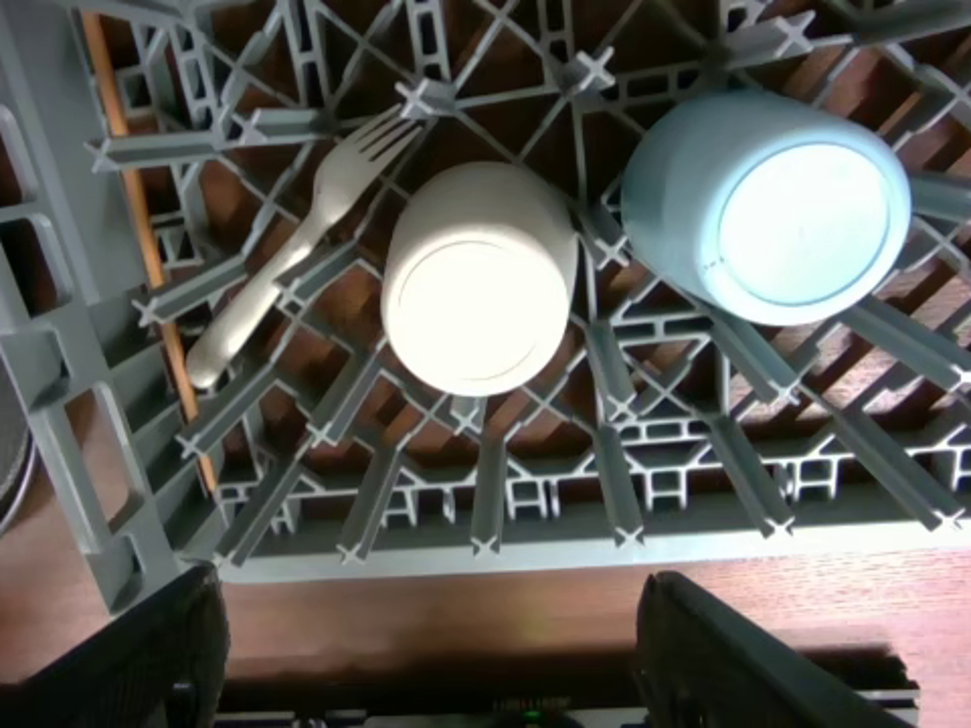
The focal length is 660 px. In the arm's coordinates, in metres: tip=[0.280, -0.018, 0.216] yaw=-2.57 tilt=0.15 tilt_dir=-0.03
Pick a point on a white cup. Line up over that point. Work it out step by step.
White cup: pixel (482, 263)
Where the gripper would land: (480, 349)
Error right in the image ≈ 0.000 m
Error up in the image ≈ 0.027 m
Image right, in the arm's axes = (cos(yaw), sin(yaw)) = (cos(-2.57), sin(-2.57)) = (-0.841, -0.541)
Image up, in the arm's axes = (-sin(yaw), cos(yaw)) = (0.541, -0.841)
Move = error right × image right + error up × image up = 0.000 × (-0.841, -0.541) + 0.027 × (0.541, -0.841) = (0.015, -0.023) m
New position = tip + move = (0.280, -0.018) + (0.015, -0.023) = (0.295, -0.041) m
Length of the move = √(0.015² + (-0.023)²) = 0.027 m
Lined up to begin with (within 0.02 m)? 0.027 ≥ 0.02, so no
